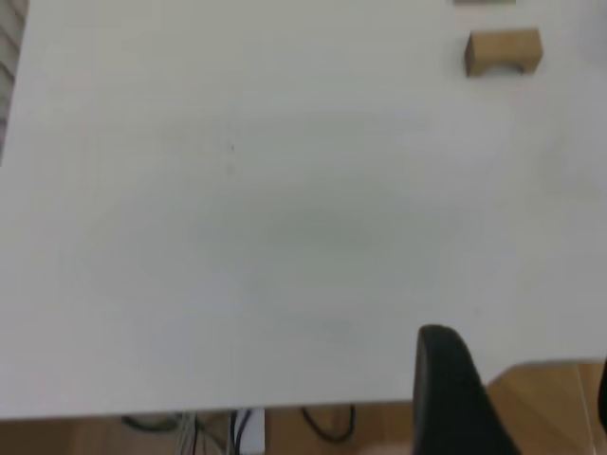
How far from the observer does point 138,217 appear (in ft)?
1.755

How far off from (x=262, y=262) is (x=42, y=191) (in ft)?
0.739

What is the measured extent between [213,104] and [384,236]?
0.216 metres

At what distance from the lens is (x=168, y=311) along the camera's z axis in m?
0.499

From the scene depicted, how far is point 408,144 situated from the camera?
54.0 cm

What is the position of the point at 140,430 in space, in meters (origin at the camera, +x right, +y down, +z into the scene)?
(-0.420, 0.489, 1.454)

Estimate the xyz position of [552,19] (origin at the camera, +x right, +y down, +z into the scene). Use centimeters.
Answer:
(23.9, -21.2, 57.8)

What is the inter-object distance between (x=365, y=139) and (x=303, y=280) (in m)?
0.148

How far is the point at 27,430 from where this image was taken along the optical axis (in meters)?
1.483

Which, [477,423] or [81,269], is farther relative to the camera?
[81,269]

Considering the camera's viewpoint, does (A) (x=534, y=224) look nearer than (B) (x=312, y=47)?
Yes

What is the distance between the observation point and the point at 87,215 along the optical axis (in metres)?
0.540

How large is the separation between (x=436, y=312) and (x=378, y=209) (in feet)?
0.343

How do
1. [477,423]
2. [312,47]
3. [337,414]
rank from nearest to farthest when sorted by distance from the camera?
[477,423]
[312,47]
[337,414]

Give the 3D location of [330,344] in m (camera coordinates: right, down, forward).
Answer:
(0.017, 0.091, 0.477)

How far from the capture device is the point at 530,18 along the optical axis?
1.904ft

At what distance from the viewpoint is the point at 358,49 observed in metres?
0.584

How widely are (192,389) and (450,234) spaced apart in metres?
0.252

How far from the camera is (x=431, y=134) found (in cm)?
54.2

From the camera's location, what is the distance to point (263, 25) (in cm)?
60.5

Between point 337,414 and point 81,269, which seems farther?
point 337,414

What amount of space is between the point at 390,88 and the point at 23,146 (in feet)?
1.188

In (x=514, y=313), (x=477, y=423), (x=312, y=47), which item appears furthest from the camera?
(x=312, y=47)
